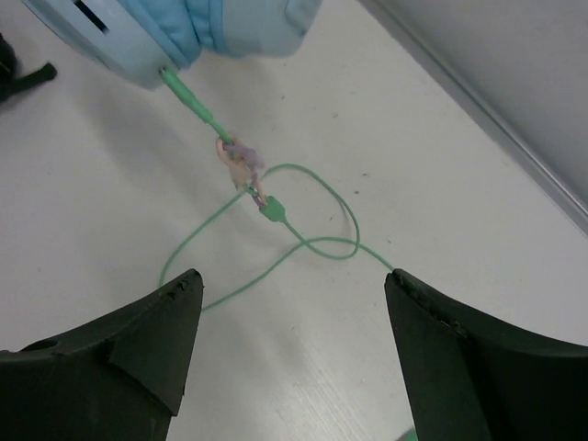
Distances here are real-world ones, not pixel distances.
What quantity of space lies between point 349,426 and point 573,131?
0.457 metres

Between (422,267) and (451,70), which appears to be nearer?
(422,267)

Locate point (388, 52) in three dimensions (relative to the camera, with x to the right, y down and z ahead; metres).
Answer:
(0.126, -0.240, 0.506)

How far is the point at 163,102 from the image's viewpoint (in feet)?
1.428

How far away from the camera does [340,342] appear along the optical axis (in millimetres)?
373

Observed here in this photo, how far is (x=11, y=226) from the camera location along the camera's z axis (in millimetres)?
368

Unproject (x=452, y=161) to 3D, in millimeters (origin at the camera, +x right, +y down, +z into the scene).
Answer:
(197, -79, 461)

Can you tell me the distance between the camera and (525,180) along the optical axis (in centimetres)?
46.7

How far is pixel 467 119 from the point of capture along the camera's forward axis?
486 millimetres

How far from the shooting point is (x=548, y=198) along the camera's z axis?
18.32 inches

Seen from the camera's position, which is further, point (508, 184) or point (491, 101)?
point (491, 101)

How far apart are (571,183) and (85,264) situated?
61.8 cm

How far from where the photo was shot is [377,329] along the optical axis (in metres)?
0.381

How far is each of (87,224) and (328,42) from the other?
383mm

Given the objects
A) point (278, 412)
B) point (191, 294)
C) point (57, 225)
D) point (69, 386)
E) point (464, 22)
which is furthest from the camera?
point (464, 22)

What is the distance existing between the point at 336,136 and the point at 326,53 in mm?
129

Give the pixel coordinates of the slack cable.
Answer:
(312, 243)

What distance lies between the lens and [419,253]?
41.5 cm
